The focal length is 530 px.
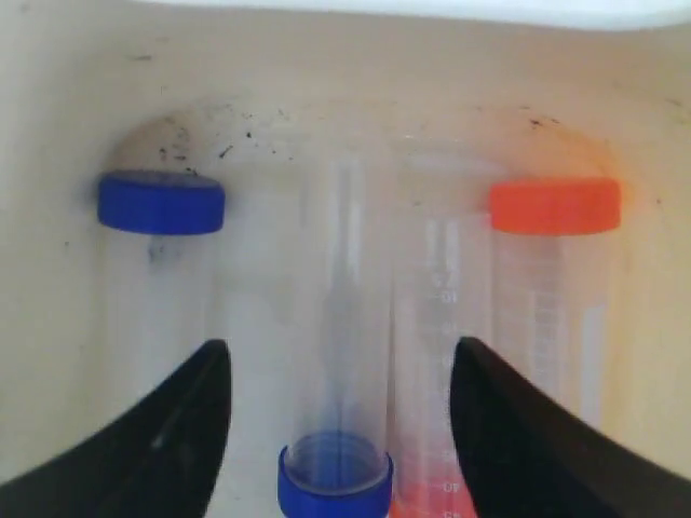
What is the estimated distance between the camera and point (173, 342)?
167 millimetres

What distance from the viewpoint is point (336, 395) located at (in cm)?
16.5

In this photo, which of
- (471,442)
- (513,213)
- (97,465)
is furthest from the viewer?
(513,213)

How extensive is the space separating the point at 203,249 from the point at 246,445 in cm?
6.1

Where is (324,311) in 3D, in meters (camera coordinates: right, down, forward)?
(-0.006, 0.023, 0.164)

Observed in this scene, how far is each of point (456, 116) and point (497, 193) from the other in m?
0.026

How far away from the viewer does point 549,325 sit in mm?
162

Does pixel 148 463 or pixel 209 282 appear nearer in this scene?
pixel 148 463

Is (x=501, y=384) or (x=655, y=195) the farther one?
(x=655, y=195)

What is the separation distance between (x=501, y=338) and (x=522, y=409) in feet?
0.260

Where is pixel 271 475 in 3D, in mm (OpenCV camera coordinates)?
(-22, 74, 165)

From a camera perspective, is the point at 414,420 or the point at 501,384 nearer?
the point at 501,384

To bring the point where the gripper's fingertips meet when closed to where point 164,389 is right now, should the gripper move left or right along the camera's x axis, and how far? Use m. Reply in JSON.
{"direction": "left", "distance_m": 0.031}

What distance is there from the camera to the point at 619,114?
15.1cm

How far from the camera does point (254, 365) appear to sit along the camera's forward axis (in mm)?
166

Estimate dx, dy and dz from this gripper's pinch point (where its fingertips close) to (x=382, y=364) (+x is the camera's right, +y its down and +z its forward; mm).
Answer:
(12, 8, 44)

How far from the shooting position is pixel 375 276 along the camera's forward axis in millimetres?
162

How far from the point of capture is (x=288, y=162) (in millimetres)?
161

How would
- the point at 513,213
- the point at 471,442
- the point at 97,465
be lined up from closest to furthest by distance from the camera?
the point at 97,465 < the point at 471,442 < the point at 513,213

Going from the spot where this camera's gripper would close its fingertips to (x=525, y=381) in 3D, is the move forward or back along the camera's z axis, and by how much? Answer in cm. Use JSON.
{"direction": "back", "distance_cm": 2.4}

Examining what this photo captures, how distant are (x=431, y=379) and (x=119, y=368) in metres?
0.096

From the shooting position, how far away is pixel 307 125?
0.158 metres

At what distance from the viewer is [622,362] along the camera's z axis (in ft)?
0.543

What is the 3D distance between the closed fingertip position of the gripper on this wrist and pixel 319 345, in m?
0.045

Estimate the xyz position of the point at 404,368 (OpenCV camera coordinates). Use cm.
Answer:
(1.9, 4.1, 16.4)

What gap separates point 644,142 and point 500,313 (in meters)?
0.064
